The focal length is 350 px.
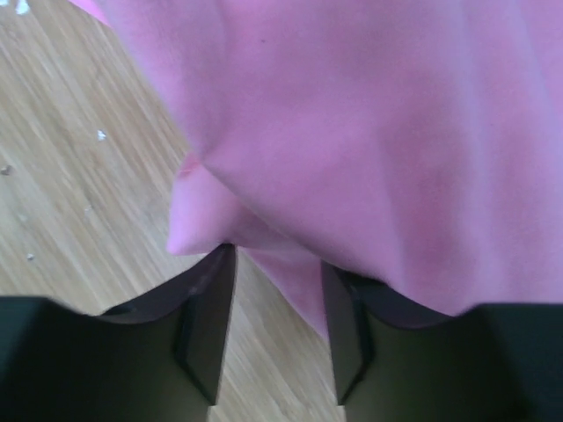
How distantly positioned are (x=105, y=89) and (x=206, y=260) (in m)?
0.101

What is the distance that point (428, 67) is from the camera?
12.3 cm

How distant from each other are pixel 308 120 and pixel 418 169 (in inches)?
1.75

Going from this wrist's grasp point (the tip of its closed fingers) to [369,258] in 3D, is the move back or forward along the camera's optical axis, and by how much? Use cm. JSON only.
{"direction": "back", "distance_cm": 3.9}

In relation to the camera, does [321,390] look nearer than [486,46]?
No

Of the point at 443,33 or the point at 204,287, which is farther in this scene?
the point at 443,33

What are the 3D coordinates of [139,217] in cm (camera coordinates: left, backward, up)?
(7.1, -17.0, -0.3)

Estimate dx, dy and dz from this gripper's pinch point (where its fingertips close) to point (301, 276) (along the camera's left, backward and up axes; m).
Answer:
(-0.011, -0.010, -0.013)

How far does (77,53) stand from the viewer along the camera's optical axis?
0.158m

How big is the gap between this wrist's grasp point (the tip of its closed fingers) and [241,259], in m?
0.027

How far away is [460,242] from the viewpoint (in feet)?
0.414

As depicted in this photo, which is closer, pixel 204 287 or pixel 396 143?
pixel 204 287

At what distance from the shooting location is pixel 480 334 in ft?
0.124

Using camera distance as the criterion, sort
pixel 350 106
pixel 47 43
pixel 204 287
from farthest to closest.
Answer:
pixel 47 43, pixel 350 106, pixel 204 287

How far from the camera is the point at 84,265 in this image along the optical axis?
0.581 ft

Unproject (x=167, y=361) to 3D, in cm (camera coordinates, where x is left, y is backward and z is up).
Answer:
(2.3, -6.7, -3.0)

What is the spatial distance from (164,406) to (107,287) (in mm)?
125

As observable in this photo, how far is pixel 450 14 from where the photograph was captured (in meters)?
0.123

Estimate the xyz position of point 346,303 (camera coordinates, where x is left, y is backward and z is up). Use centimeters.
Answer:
(-1.8, -9.6, -2.6)

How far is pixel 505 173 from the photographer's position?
0.128 meters

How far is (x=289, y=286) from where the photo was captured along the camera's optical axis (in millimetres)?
163

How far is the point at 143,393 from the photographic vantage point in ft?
0.205

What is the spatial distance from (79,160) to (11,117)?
3.9cm

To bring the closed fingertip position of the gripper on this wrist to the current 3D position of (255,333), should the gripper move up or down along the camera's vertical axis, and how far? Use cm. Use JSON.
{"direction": "down", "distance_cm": 4.5}

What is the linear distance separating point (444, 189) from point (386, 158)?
0.082 feet

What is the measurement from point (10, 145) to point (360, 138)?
0.169m

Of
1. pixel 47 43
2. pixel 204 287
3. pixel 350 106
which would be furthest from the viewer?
pixel 47 43
